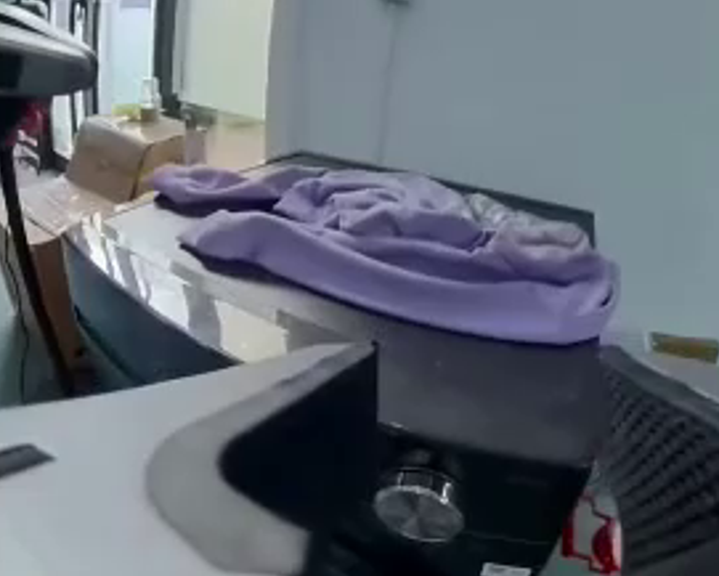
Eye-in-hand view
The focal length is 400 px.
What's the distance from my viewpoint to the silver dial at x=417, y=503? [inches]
10.7in

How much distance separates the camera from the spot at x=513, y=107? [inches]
30.6in

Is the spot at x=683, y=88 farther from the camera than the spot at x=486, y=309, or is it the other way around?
the spot at x=683, y=88

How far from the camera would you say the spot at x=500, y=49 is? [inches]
28.5in

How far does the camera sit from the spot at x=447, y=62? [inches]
31.5in

